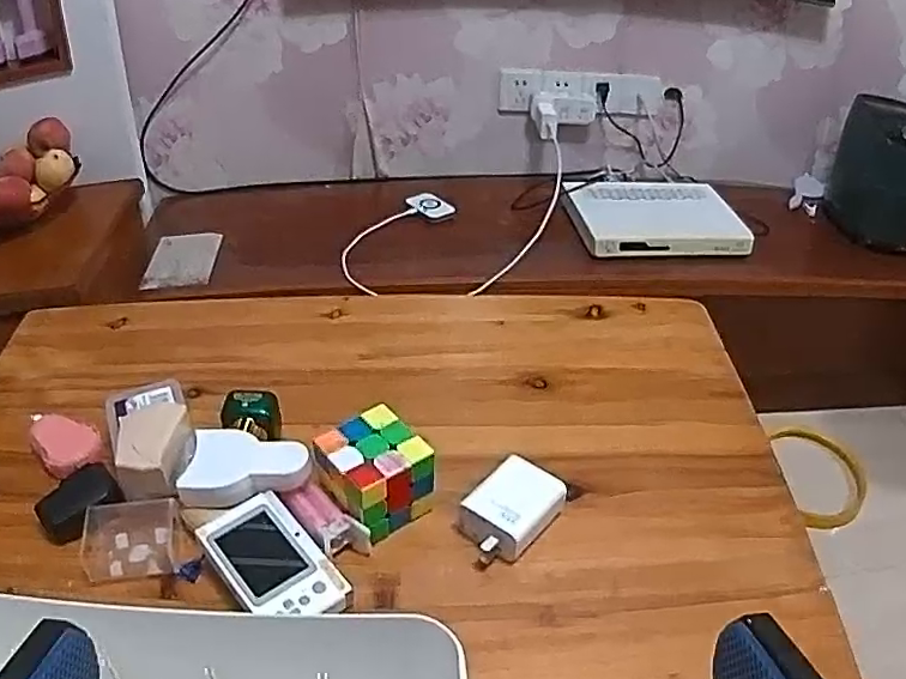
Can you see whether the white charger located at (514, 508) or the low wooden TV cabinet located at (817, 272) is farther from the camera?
the low wooden TV cabinet
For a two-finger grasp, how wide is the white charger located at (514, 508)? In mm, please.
64 mm
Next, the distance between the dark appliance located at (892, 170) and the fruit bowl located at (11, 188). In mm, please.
1632 mm
